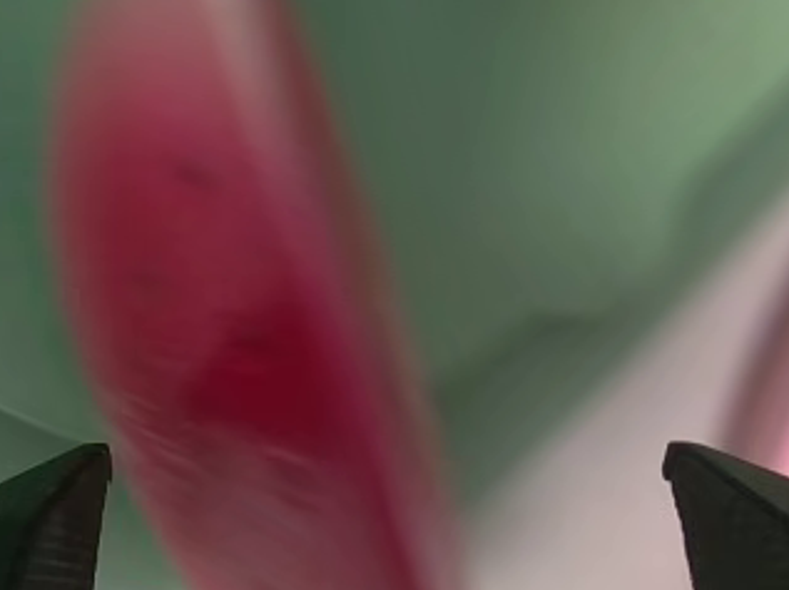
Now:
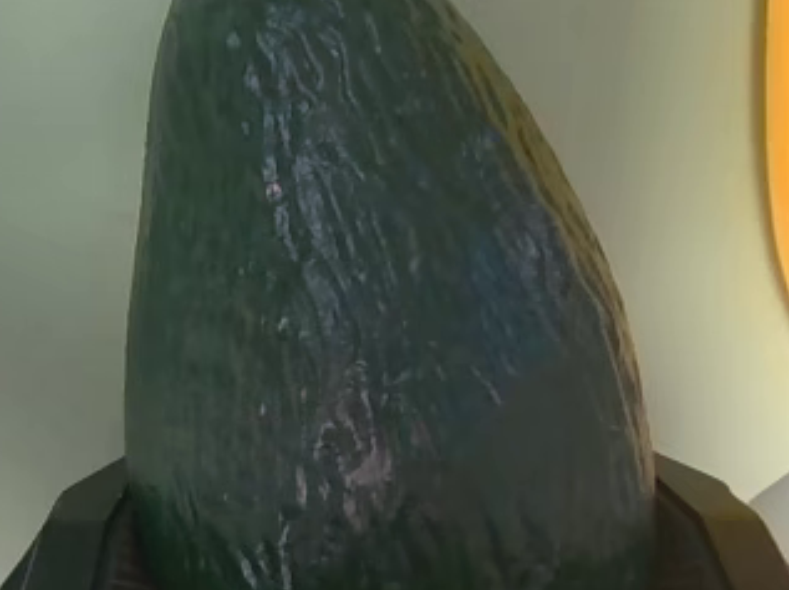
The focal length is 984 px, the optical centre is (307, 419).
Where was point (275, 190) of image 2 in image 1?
out of view
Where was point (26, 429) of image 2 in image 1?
out of view
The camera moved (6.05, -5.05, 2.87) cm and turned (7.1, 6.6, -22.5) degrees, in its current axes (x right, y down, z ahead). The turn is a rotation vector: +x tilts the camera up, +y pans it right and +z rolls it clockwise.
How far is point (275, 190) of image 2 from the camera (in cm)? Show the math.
Same point in image 1: out of view, so can't triangulate
Depth by eye ≈ 9.2 cm
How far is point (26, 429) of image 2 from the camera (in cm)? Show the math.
Same point in image 1: out of view, so can't triangulate
Depth by eye ≈ 13.6 cm
